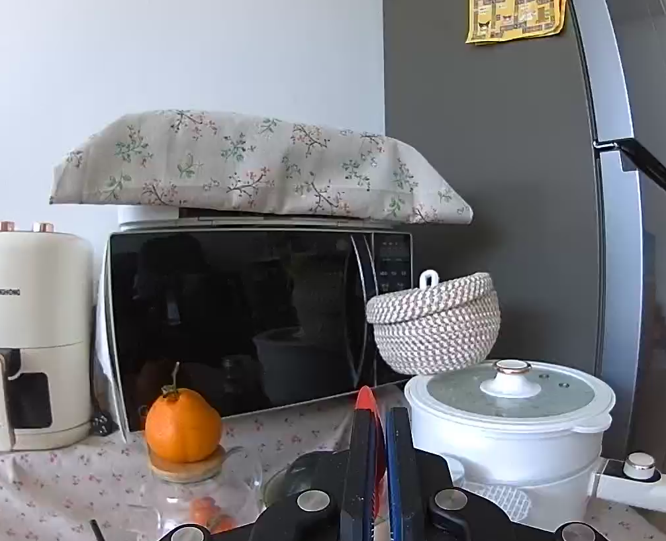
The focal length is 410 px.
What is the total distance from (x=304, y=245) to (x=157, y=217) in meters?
0.200

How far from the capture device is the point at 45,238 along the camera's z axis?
44.0 cm

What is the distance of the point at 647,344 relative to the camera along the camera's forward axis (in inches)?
19.23

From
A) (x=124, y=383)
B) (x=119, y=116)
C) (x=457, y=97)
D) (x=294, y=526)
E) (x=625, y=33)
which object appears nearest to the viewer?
(x=294, y=526)

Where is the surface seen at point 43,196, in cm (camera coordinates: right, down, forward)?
(-56.4, -15.8, 63.8)

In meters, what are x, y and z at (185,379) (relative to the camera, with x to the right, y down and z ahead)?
(-0.185, 0.129, 0.470)

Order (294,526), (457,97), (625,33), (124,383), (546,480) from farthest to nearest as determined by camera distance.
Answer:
1. (457,97)
2. (625,33)
3. (124,383)
4. (546,480)
5. (294,526)

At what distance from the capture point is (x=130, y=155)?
405 millimetres

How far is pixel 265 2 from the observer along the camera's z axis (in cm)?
84.9

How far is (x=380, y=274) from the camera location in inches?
23.81

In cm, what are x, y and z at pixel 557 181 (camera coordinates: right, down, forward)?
(36.3, -15.6, 58.9)

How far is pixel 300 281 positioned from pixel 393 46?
0.755m

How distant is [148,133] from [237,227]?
0.542 ft

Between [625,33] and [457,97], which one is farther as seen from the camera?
[457,97]

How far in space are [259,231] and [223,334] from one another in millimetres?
138

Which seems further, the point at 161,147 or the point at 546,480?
the point at 161,147

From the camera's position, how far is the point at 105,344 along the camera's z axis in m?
0.452

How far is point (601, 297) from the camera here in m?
0.524

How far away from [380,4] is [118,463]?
48.94 inches

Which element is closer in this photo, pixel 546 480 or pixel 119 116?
pixel 546 480

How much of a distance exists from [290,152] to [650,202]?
545 mm

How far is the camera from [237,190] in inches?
18.98

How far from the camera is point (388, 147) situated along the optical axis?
0.599 m
